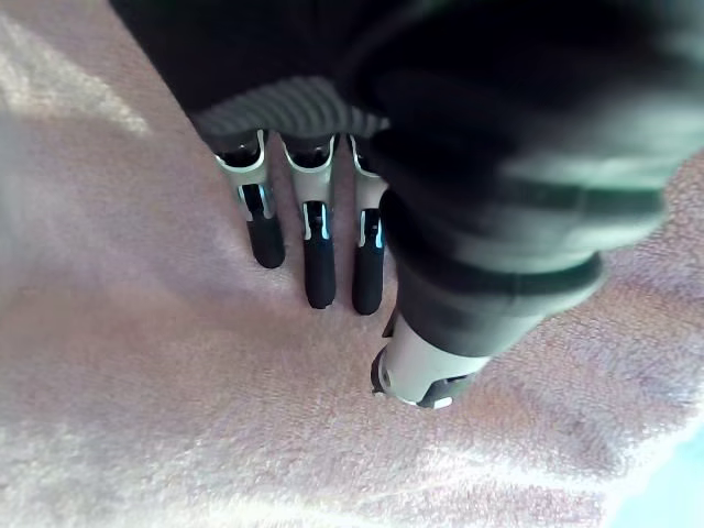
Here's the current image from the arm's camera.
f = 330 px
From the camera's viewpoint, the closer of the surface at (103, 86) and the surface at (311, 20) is the surface at (311, 20).
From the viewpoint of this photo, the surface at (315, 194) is 14.0 cm away.
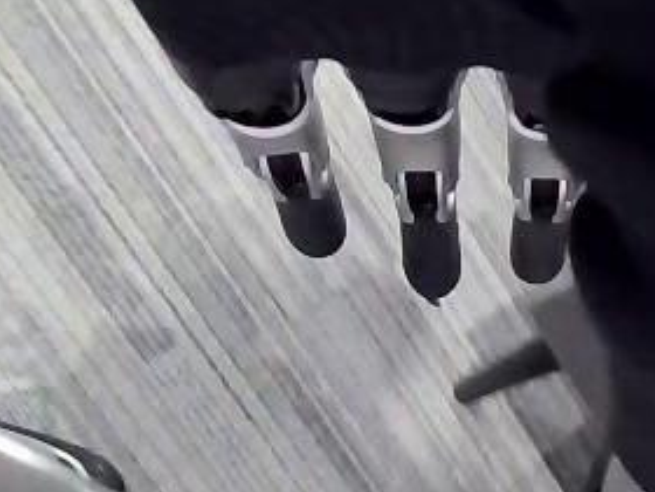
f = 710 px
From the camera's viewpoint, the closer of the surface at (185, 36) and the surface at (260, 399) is the surface at (185, 36).
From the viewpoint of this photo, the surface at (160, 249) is 65.9 cm away.
